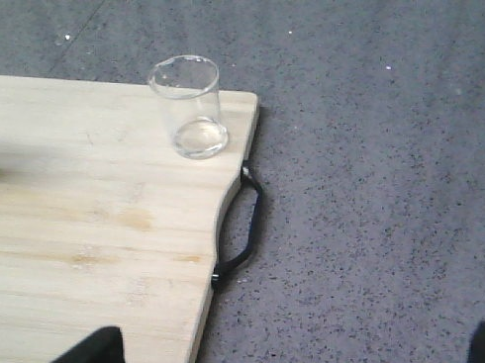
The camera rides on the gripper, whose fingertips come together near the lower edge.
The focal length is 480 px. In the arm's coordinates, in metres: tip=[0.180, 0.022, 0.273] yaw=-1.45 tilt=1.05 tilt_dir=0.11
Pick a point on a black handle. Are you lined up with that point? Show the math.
Black handle: pixel (239, 228)
Where the gripper would land if lowered straight down: below the picture
Gap right in the picture ≈ -0.043 m
Gap up in the picture ≈ 0.173 m
Picture right, in the arm's axes = (cos(yaw), sin(yaw)) = (cos(-1.45), sin(-1.45)) = (0.121, -0.993)
Picture up, in the arm's axes = (-sin(yaw), cos(yaw)) = (0.993, 0.121)
Move = gap right * picture right + gap up * picture up = -0.043 * (0.121, -0.993) + 0.173 * (0.993, 0.121) = (0.167, 0.064) m
Target = tip + move = (0.180, 0.022) + (0.167, 0.064) = (0.347, 0.086) m
Length of the move = sqrt(0.167^2 + 0.064^2) = 0.179 m
Lined up (within 0.02 m)? 0.179 >= 0.02, so no
